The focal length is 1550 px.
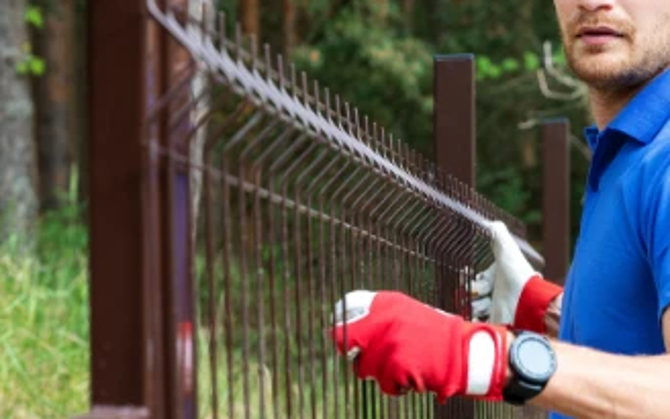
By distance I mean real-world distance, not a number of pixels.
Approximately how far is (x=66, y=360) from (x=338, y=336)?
14.2 feet

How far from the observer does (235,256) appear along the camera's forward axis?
2060mm

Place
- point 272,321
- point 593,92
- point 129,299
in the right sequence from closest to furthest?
point 129,299 < point 272,321 < point 593,92

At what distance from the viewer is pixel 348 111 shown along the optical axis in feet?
8.03

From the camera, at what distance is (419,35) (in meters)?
17.9

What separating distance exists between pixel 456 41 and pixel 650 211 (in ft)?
44.4

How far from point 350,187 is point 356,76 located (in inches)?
455

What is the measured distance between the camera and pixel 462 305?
3398mm

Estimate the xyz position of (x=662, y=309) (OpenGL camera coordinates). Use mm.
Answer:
(453, -139, -2197)

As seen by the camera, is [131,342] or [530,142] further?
[530,142]

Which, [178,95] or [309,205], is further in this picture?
[309,205]

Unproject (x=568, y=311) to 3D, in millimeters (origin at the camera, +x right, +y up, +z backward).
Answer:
(386, -170, -2616)

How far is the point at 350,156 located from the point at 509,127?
40.0 ft

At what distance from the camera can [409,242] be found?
9.46ft

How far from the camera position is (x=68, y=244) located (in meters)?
10.1

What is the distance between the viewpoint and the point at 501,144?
1449cm

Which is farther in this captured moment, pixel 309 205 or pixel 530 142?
pixel 530 142

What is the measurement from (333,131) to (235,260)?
24 centimetres

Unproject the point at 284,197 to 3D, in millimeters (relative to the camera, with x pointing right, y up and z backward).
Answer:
(-66, 16, -2032)

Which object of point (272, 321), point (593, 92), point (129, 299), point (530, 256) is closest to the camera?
point (129, 299)

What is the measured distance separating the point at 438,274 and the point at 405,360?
1155mm

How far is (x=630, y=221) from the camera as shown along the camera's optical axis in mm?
2395

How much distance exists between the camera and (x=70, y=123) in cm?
1993
